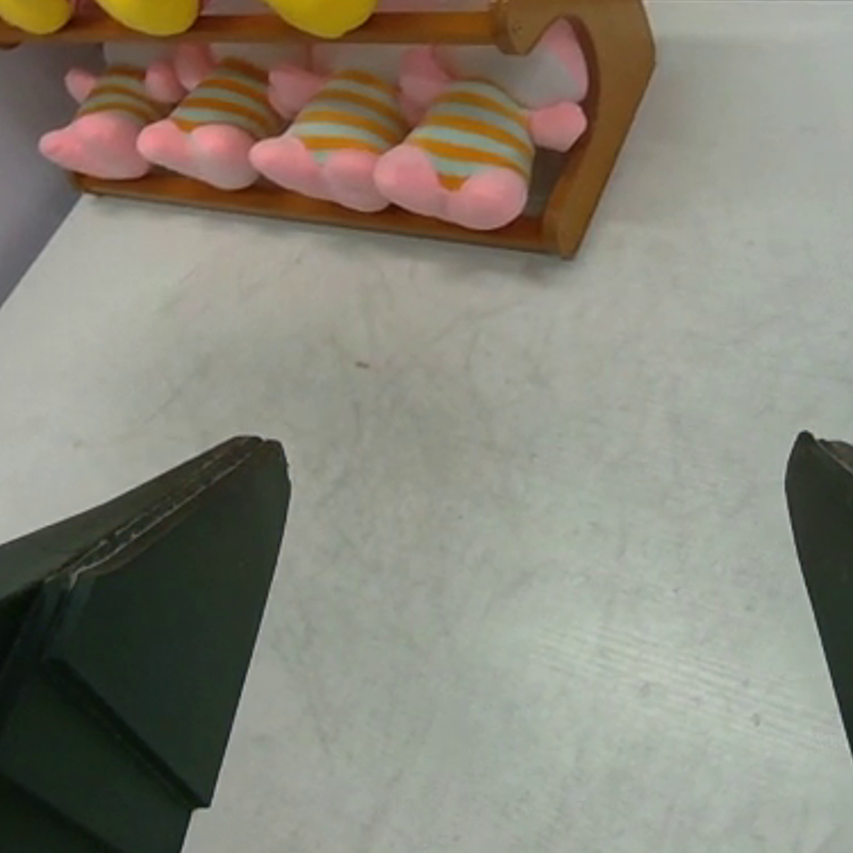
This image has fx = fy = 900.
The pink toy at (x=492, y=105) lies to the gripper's left.
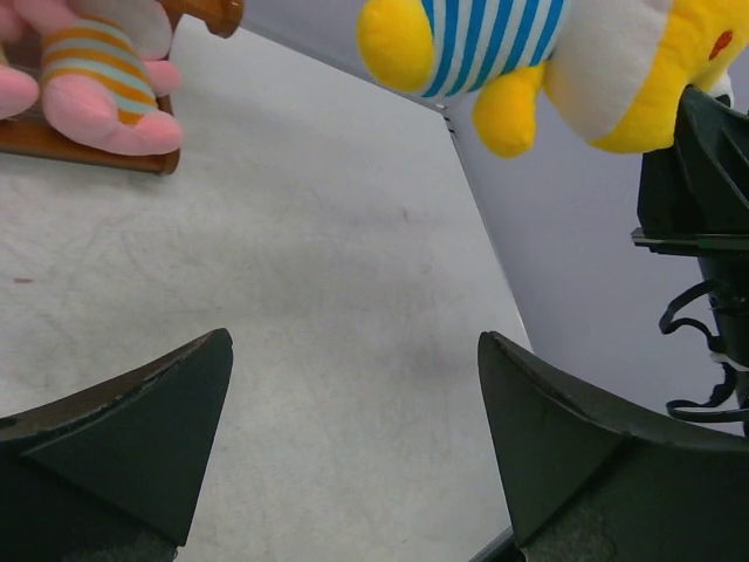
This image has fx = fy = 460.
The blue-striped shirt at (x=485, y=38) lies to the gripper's right.
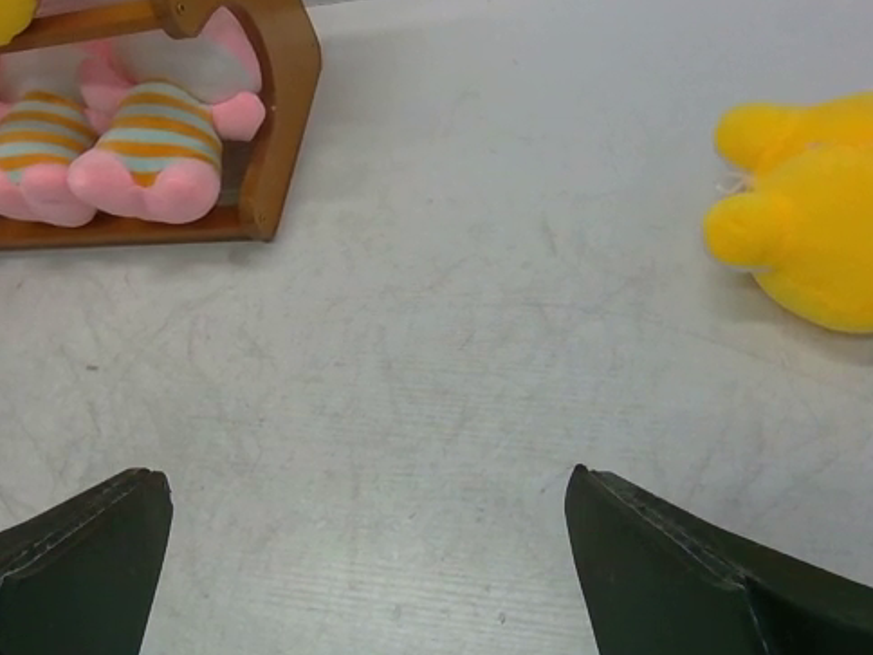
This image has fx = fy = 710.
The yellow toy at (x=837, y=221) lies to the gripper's right.
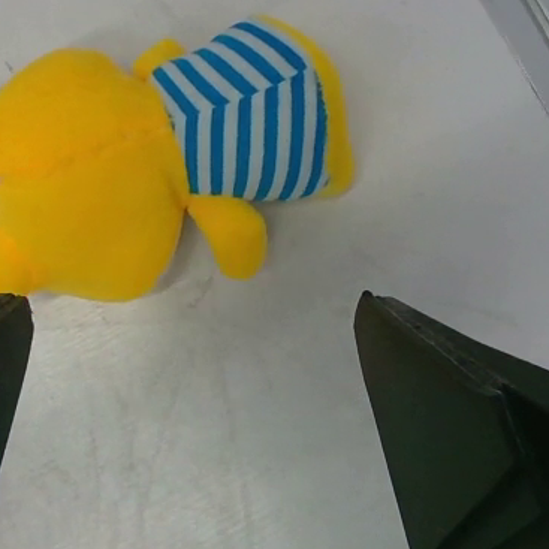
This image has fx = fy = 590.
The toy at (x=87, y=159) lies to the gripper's left.
